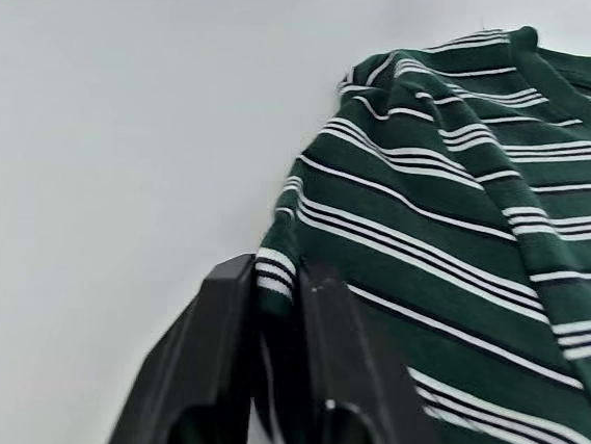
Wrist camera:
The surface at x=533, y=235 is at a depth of 11.8 centimeters.
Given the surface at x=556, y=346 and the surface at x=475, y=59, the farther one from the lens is the surface at x=475, y=59.
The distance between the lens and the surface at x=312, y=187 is 11.7 centimeters.
